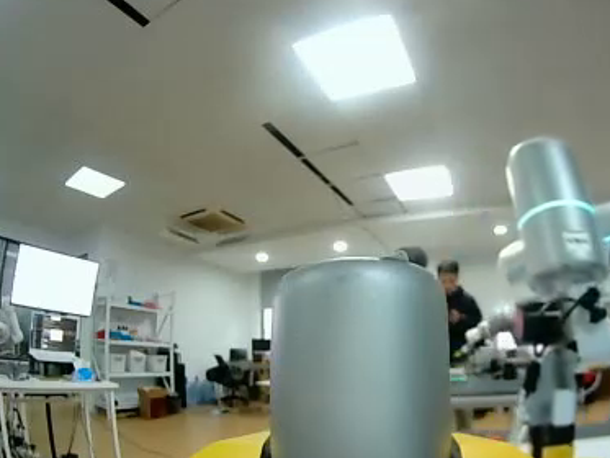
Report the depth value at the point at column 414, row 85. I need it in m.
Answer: Maybe 2.168 m.
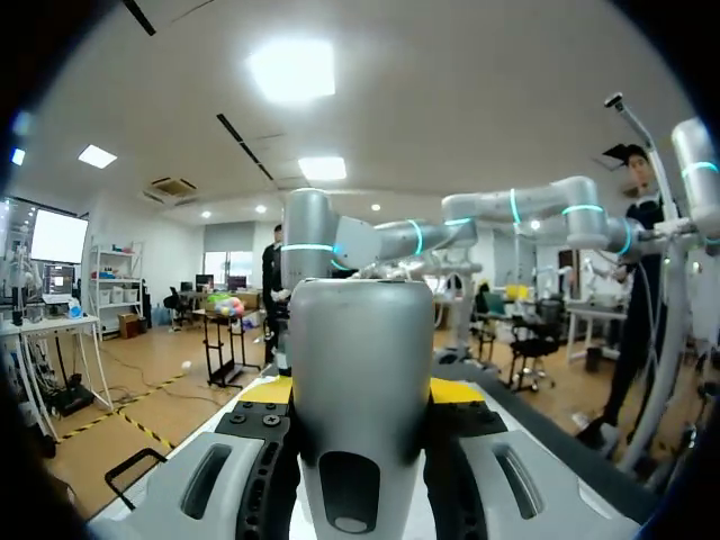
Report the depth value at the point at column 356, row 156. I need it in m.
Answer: Maybe 2.814 m.
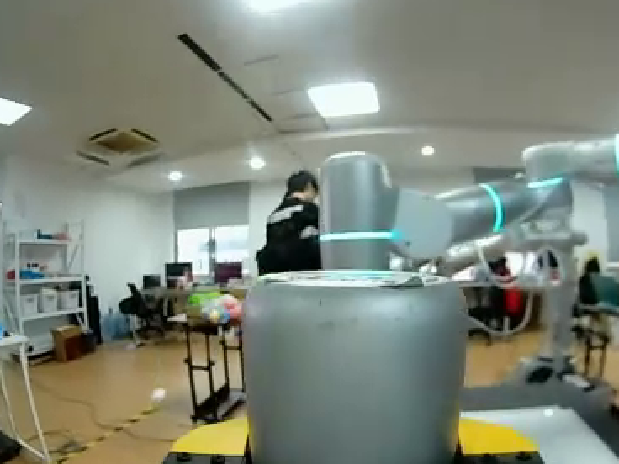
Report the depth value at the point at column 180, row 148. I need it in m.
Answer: Maybe 4.295 m.
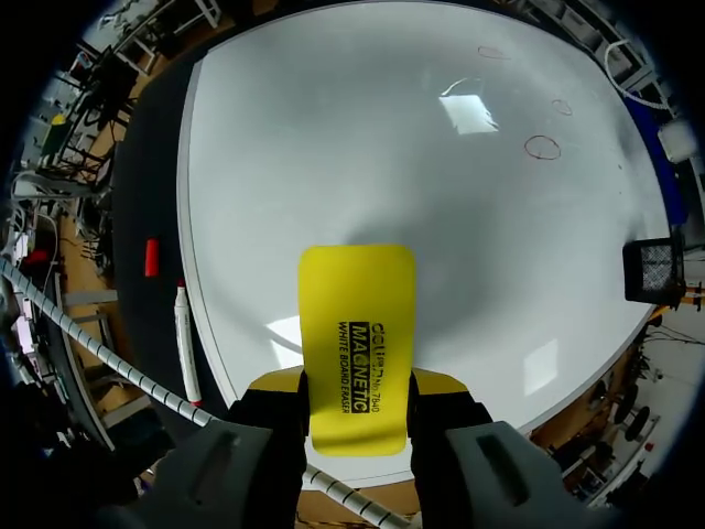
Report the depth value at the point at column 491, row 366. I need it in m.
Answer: Maybe 0.153 m.
